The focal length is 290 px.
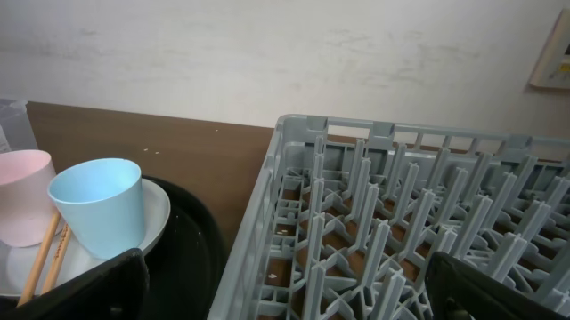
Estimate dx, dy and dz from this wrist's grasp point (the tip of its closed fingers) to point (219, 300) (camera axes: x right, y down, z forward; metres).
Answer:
(-0.035, 0.044, 0.067)

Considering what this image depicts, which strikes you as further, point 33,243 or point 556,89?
point 556,89

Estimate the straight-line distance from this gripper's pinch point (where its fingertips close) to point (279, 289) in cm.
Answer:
18.8

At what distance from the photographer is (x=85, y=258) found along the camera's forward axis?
0.986ft

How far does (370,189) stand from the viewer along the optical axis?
0.924 feet

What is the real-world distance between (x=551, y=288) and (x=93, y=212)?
0.40 metres

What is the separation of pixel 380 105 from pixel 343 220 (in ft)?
1.05

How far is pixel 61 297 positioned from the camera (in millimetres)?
62

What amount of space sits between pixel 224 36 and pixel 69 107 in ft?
1.47

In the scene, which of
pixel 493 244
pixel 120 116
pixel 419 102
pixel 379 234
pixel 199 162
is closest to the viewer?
pixel 379 234

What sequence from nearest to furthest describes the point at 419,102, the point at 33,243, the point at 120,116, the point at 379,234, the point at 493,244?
the point at 379,234 < the point at 33,243 < the point at 493,244 < the point at 419,102 < the point at 120,116

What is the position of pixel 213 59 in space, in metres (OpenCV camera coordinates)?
(-0.142, -0.207, 0.594)

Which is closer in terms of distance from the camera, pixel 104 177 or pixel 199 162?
pixel 104 177

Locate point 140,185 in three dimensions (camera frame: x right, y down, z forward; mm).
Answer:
(-144, 26, 291)

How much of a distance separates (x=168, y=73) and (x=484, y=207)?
0.61 m

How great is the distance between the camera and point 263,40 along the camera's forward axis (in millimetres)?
561

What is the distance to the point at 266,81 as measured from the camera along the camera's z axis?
0.60 metres

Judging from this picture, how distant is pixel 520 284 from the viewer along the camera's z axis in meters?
0.28

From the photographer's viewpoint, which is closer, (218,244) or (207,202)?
(218,244)

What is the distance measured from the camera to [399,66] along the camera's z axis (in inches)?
21.41

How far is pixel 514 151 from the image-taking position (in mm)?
409

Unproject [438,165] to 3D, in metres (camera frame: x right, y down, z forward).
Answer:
(0.227, 0.009, 0.417)

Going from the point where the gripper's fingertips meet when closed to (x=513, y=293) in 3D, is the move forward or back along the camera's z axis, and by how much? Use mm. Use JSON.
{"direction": "back", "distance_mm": 29}

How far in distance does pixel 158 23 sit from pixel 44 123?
1.067 ft

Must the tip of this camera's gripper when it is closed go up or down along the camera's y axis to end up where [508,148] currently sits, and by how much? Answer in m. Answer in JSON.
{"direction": "up", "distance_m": 0.051}

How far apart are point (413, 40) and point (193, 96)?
457 millimetres

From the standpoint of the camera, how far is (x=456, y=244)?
1.014 feet
